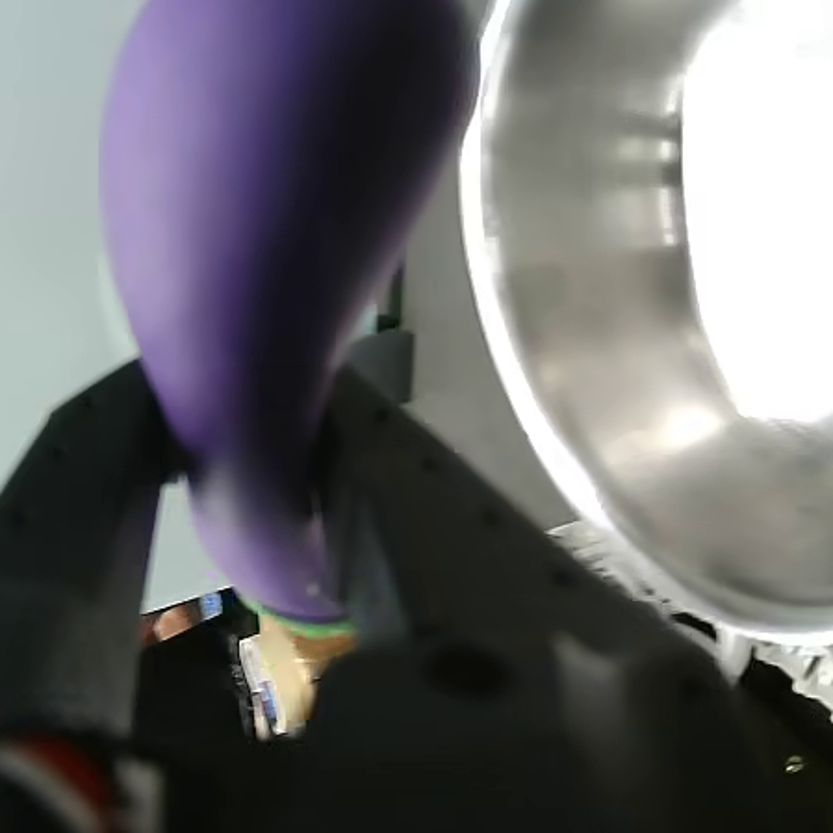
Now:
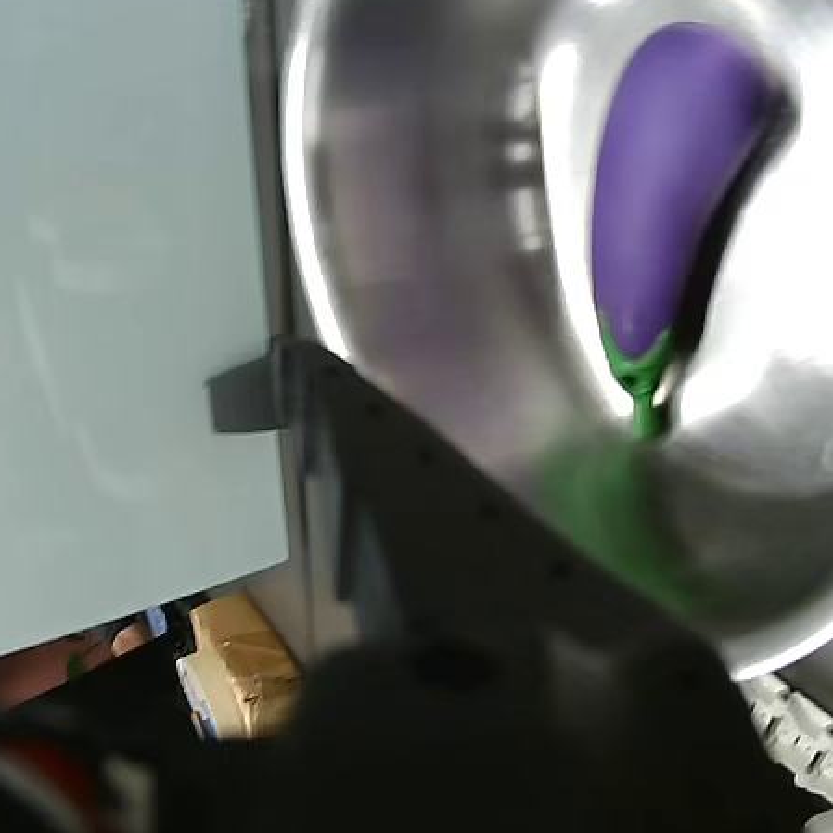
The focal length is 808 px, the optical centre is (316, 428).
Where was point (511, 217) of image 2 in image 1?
[652, 212]
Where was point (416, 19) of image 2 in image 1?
[588, 19]
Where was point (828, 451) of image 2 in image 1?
out of view
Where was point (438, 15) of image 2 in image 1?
[607, 18]
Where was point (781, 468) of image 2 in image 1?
out of view
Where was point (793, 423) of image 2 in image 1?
out of view
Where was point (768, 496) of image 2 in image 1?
out of view
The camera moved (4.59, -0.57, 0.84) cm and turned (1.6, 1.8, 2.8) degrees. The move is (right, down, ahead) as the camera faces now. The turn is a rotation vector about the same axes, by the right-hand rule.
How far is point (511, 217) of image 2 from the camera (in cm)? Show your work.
In image 1: (652, 212)
Lens distortion: too large to triangulate
Estimated depth ≈ 27.5 cm
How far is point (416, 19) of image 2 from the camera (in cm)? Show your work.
In image 1: (588, 19)
Lens distortion: too large to triangulate
Estimated depth ≈ 22.4 cm
